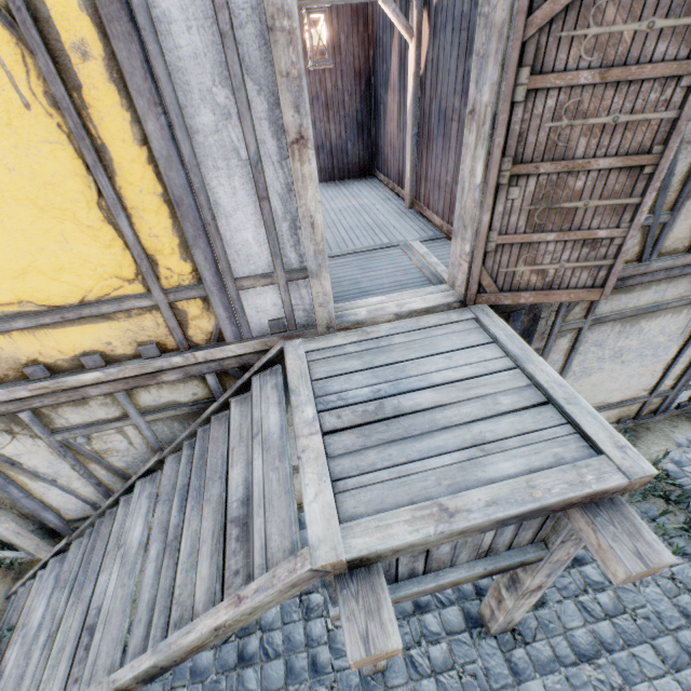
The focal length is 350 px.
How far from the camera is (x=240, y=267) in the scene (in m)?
2.62

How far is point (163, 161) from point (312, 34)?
10.7 feet

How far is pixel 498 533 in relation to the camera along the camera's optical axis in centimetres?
208

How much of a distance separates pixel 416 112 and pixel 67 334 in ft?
16.2

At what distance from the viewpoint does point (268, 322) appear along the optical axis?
292 centimetres

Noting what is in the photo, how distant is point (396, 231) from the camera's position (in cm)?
495

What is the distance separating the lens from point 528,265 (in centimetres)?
289

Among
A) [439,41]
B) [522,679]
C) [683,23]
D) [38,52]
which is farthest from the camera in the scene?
[439,41]

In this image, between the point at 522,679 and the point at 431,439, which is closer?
the point at 431,439

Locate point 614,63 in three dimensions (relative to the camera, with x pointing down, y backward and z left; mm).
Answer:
(-1681, -2057, -1604)

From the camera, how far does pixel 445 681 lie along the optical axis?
137 inches

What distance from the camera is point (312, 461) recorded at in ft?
6.70

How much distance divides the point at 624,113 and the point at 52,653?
5.90 m

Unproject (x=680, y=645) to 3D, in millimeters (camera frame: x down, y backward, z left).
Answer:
(3066, -3535, -3430)

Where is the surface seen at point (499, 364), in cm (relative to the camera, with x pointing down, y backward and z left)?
(14, -259, -115)

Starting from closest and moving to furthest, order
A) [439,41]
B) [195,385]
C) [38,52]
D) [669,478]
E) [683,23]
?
[38,52], [683,23], [195,385], [439,41], [669,478]

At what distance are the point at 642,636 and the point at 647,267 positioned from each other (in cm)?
383

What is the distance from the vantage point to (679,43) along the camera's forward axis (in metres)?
1.99

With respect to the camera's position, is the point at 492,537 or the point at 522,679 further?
the point at 522,679

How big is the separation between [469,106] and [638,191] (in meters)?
1.37

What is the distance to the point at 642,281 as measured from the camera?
3.58m

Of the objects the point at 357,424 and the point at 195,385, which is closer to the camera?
the point at 357,424

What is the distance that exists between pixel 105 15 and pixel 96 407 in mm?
2780
